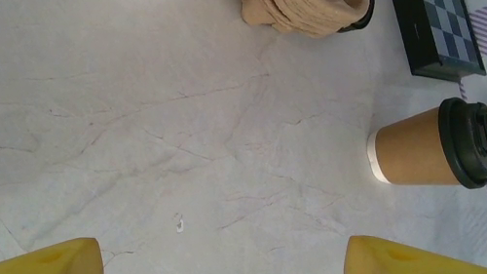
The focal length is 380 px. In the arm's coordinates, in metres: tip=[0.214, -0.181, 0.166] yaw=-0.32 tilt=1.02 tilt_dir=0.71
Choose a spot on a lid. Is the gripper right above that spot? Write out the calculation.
Lid: pixel (466, 133)
Spot straight below the gripper: (40, 259)
Offset right in the image ~ 0.319 m
Offset up in the image ~ 0.105 m
Image right, in the arm's axes = (cos(yaw), sin(yaw)) = (cos(-0.32), sin(-0.32)) = (0.949, -0.315)
Image up, in the arm's axes = (-sin(yaw), cos(yaw)) = (0.315, 0.949)
Move = offset right * image right + offset up * image up = 0.319 * (0.949, -0.315) + 0.105 * (0.315, 0.949) = (0.336, -0.001) m
Target = tip + move = (0.214, -0.181) + (0.336, -0.001) = (0.550, -0.182) m
Distance to move = sqrt(0.336**2 + (-0.001)**2) = 0.336 m
Lined up (within 0.02 m)? 0.336 >= 0.02, so no
